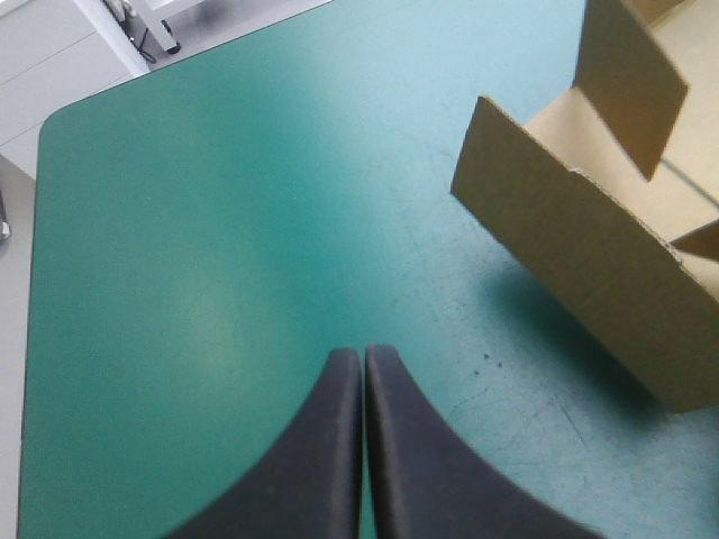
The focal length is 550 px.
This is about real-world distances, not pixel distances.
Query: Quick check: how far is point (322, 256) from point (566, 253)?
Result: About 21.3 cm.
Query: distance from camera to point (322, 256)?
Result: Approximately 47.3 cm.
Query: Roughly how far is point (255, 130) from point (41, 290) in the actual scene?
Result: It comes to 25.5 cm.
